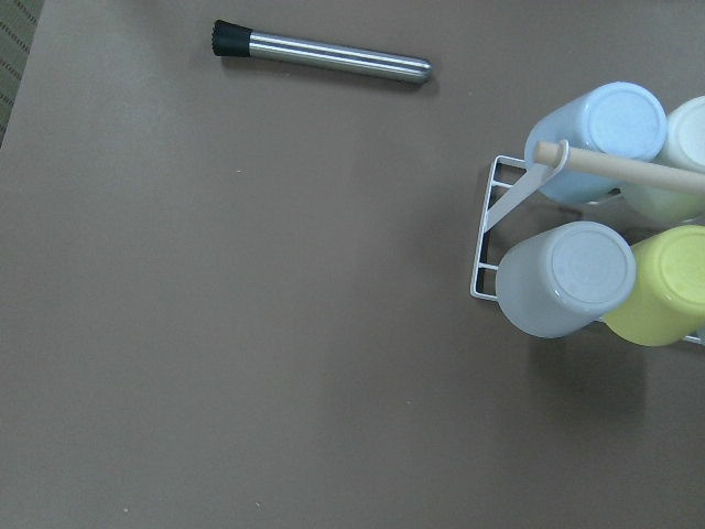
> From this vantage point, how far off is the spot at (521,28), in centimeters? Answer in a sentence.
The camera is separated from the spot at (521,28) by 50.8 centimeters.
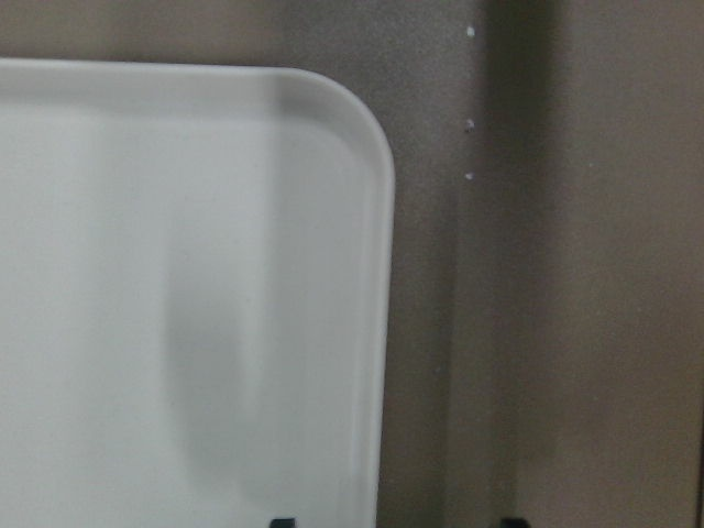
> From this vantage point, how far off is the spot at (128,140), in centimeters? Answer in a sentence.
The camera is separated from the spot at (128,140) by 16.9 centimeters.
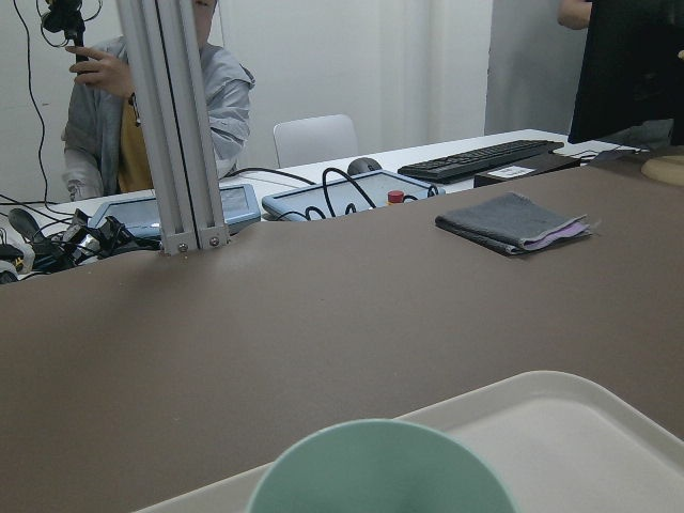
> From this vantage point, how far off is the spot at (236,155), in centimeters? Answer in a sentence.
The camera is separated from the spot at (236,155) by 122.6 centimeters.
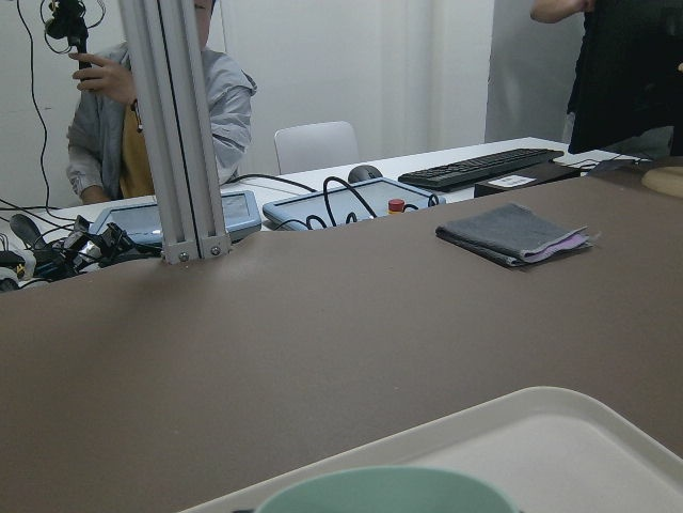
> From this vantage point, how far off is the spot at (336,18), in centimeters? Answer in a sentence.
The camera is separated from the spot at (336,18) by 246.4 centimeters.
